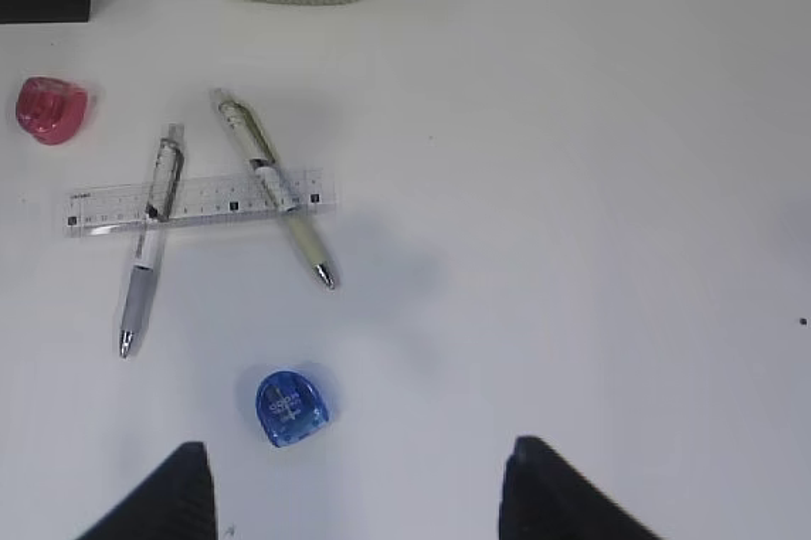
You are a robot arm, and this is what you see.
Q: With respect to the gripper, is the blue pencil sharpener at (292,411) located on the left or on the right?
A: left
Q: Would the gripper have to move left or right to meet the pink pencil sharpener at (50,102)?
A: left
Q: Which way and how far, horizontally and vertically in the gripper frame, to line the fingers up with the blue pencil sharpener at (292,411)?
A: 3.0 cm to the left, then 14.0 cm down
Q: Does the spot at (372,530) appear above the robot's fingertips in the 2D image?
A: no
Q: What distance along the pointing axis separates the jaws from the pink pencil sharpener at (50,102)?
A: 35.6 cm
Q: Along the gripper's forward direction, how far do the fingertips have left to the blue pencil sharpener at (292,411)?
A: 23.6 cm
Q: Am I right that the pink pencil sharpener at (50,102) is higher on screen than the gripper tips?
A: yes
